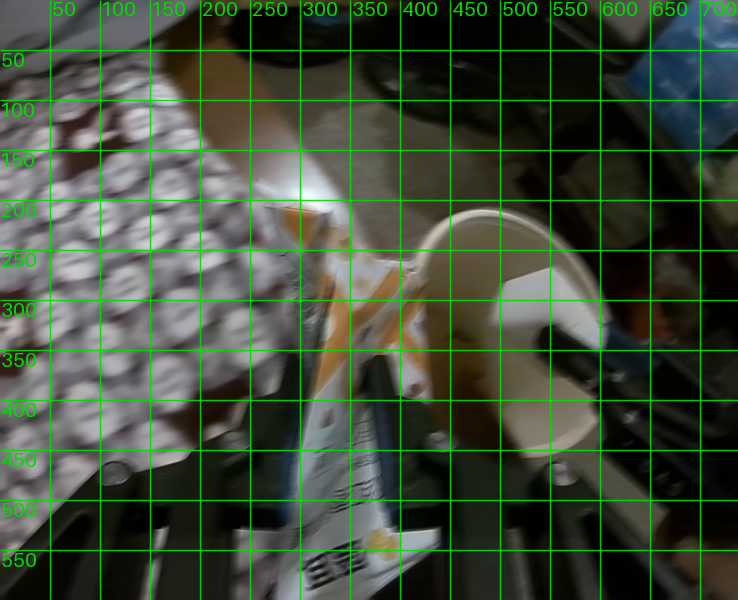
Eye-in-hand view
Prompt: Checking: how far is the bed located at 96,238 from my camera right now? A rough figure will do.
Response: 19 cm

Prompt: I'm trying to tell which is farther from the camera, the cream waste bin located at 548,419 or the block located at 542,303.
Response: the cream waste bin

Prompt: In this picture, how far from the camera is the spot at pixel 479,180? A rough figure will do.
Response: 103 cm

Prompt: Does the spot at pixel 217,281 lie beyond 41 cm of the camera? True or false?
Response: false

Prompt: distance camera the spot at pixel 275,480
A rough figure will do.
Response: 7 cm

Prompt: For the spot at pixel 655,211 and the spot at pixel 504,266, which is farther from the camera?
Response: the spot at pixel 655,211

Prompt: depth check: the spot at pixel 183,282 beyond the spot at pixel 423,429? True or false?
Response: true

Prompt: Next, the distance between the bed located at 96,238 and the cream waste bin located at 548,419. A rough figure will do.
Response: 47 cm

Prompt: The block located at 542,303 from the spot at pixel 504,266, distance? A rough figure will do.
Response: 34 cm

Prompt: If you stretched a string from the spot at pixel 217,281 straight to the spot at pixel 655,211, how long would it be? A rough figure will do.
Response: 101 cm

